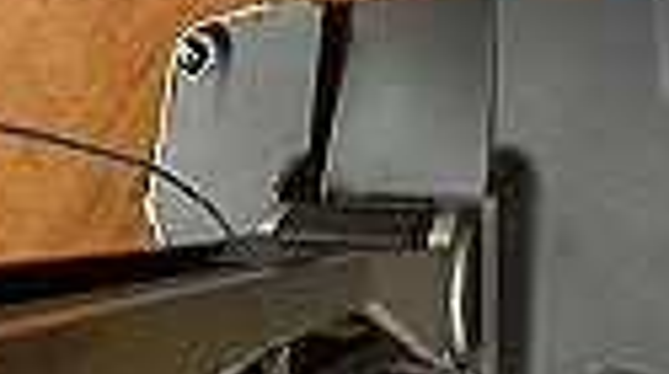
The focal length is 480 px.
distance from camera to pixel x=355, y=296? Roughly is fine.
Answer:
0.26 m
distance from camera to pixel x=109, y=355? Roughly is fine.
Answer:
0.14 m
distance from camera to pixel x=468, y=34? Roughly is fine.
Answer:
0.48 m
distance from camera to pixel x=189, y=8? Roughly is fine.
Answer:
1.00 m
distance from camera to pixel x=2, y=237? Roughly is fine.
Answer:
1.35 m
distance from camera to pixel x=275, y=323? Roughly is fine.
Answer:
0.20 m
